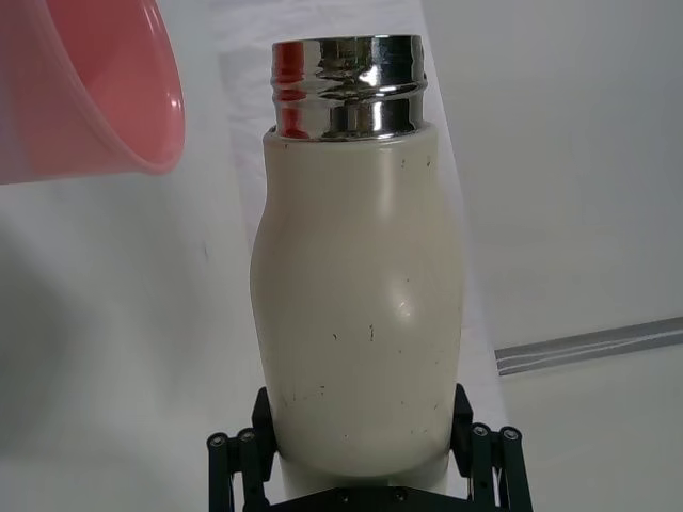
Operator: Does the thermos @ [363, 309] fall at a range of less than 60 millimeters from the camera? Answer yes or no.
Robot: No.
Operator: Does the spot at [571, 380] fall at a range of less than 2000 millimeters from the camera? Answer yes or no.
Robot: Yes.
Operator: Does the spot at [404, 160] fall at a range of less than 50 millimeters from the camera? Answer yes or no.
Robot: No.
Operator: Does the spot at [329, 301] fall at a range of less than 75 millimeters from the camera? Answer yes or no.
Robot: No.
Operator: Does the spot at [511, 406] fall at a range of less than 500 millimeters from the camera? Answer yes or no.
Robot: No.
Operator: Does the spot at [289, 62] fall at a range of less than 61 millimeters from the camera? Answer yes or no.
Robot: No.
